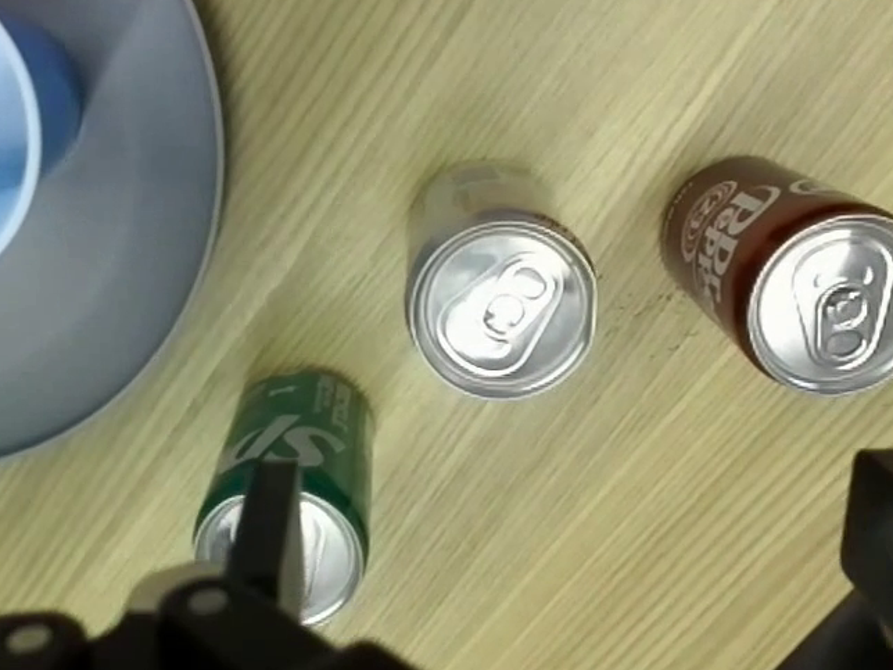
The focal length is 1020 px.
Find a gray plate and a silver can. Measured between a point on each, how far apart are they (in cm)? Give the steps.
Gray plate: at (64, 318), depth ~ 40.3 cm
Silver can: at (502, 279), depth ~ 29.0 cm
Gap in the image plane ~ 16.0 cm
Depth gap = 40.3 - 29.0 = 11.3 cm
Total distance = sqrt(gap in the image plane**2 + depth gap**2) = sqrt(16.0**2 + 11.3**2) = 19.6 cm
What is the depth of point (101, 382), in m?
0.410
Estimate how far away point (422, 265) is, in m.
0.288
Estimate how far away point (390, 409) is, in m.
0.419
